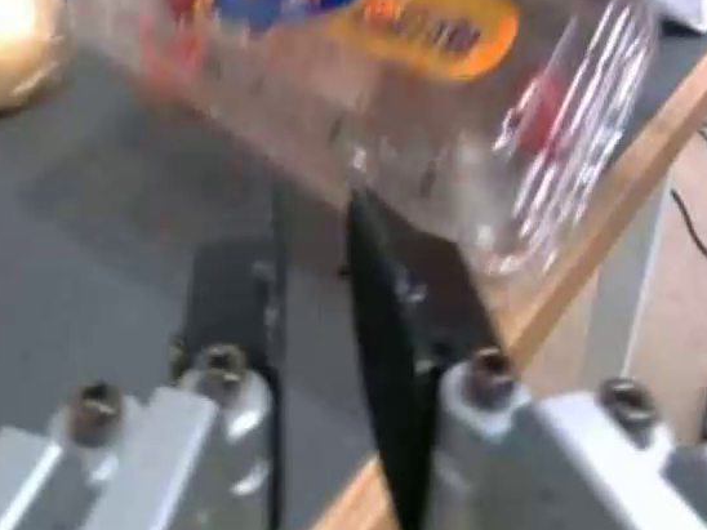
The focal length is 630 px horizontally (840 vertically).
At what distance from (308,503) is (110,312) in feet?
0.311

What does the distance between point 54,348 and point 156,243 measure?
0.054 m

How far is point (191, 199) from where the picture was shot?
0.270 m

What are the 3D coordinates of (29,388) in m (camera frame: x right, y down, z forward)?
(-0.109, 0.032, 0.200)

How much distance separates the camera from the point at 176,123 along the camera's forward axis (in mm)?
307

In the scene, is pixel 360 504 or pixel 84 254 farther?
pixel 84 254

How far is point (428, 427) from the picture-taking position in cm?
9.7

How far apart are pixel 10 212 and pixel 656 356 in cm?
126.4

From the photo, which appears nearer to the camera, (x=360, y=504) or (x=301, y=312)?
(x=360, y=504)

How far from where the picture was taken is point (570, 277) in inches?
10.36

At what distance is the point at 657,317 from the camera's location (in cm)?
135.6

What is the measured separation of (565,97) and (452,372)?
0.134 m

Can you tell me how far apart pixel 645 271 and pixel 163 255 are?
669 mm

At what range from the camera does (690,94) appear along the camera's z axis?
1.150 feet

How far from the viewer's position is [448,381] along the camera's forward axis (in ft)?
0.310

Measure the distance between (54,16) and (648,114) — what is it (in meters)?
0.306

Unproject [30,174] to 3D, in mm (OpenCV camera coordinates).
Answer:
(-151, -32, 274)

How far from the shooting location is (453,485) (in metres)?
0.090

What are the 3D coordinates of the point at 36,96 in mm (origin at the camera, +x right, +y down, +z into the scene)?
(-167, -67, 310)

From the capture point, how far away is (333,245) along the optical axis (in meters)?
0.255
